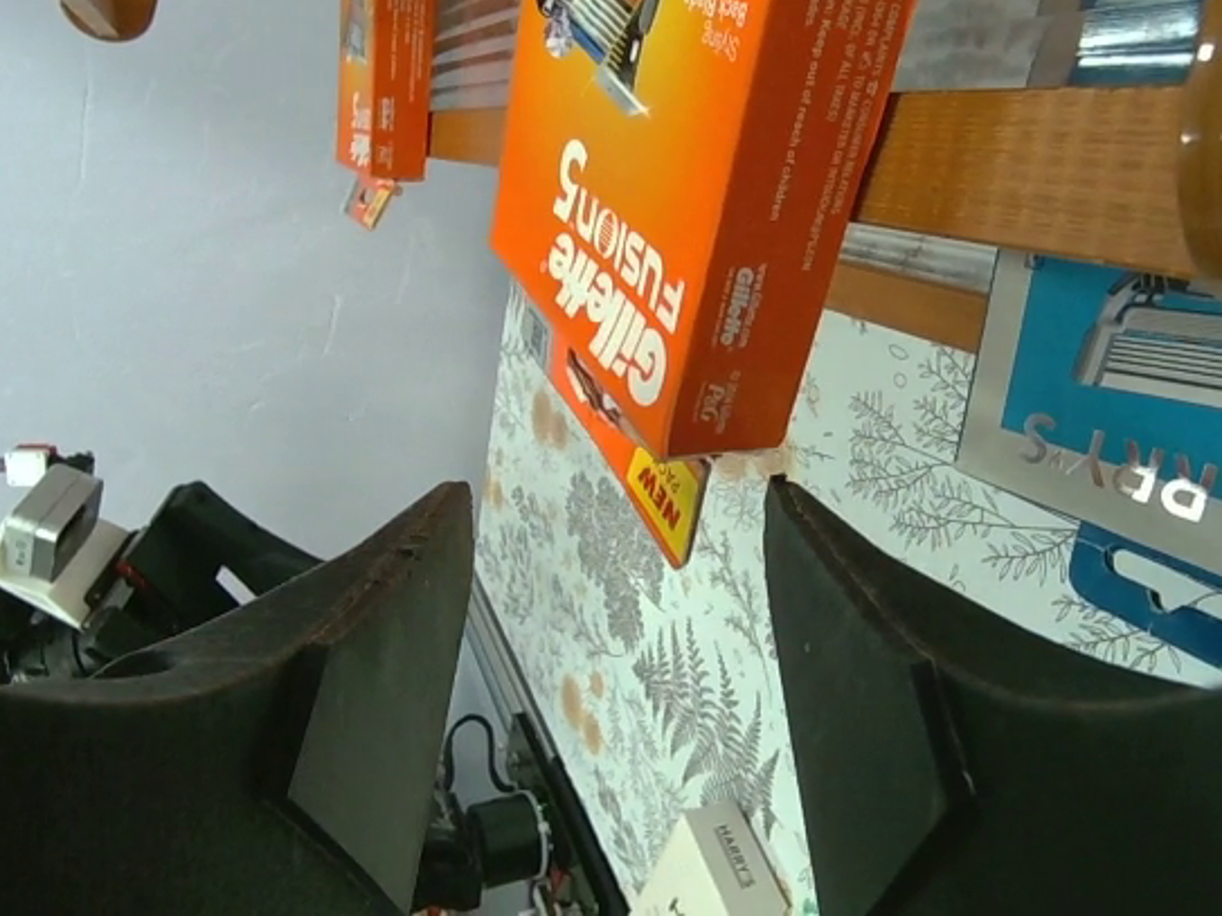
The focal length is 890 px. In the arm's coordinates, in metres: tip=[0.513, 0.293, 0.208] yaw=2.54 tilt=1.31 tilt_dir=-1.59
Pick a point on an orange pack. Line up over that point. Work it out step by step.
Orange pack: at (719, 3)
Going straight down, the gripper lands at: (1103, 483)
Gap right in the picture ≈ 0.035 m (measured in the arm's xy plane; from this camera angle, the point appears left of the landing spot)
Gap up in the picture ≈ 0.070 m
Picture right, in the arm's axes = (cos(yaw), sin(yaw)) = (cos(2.54), sin(2.54)) = (-0.824, 0.566)
Picture up, in the arm's axes = (-sin(yaw), cos(yaw)) = (-0.566, -0.824)
Move = gap right × picture right + gap up × picture up = 0.035 × (-0.824, 0.566) + 0.070 × (-0.566, -0.824) = (-0.068, -0.038) m
Goal = tip + move = (0.513, 0.293) + (-0.068, -0.038) = (0.445, 0.255) m
Distance to move = √((-0.068)² + (-0.038)²) = 0.078 m
Already lined up (within 0.02 m)? 0.078 ≥ 0.02, so no
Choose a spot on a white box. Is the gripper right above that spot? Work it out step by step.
White box: at (712, 869)
Going straight down, the gripper lands at: (1103, 483)
Gap right in the picture ≈ -0.238 m
Gap up in the picture ≈ -0.196 m
Picture right, in the arm's axes = (cos(yaw), sin(yaw)) = (cos(2.54), sin(2.54)) = (-0.824, 0.566)
Picture up, in the arm's axes = (-sin(yaw), cos(yaw)) = (-0.566, -0.824)
Move = gap right × picture right + gap up × picture up = -0.238 × (-0.824, 0.566) + (-0.196) × (-0.566, -0.824) = (0.307, 0.027) m
Goal = tip + move = (0.513, 0.293) + (0.307, 0.027) = (0.820, 0.320) m
Distance to move = √(0.307² + 0.027²) = 0.308 m
Lined up (within 0.02 m)? 0.308 ≥ 0.02, so no
